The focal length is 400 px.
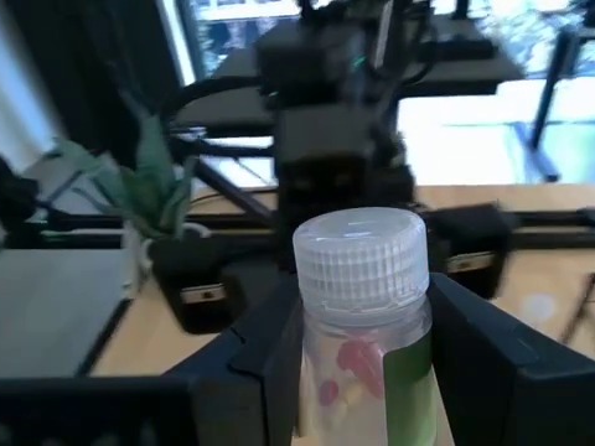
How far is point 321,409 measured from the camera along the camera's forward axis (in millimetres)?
93

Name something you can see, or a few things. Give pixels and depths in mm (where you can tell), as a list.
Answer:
- cap (362, 264): 80 mm
- clear medicine bottle (362, 335)

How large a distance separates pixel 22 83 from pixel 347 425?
3.431 meters

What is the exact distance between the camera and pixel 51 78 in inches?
116.44

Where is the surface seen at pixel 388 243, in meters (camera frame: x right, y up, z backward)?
(0.018, -0.004, -0.080)

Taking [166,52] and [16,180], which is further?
[166,52]

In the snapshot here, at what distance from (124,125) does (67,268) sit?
0.269 meters

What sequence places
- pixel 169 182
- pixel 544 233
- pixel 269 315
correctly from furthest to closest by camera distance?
pixel 544 233 > pixel 169 182 > pixel 269 315

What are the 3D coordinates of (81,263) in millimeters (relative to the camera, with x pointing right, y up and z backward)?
(-345, -65, -670)

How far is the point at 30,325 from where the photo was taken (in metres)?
0.579

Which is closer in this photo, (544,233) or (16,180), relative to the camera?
(544,233)

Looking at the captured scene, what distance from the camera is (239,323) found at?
0.078 m

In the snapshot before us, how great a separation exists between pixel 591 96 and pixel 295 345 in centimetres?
364.9

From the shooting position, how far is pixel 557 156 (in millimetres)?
2282

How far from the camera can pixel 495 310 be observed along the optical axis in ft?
0.259

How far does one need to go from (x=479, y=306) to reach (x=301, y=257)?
39 mm

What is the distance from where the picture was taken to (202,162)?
572 mm

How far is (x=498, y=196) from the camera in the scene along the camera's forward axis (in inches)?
26.78
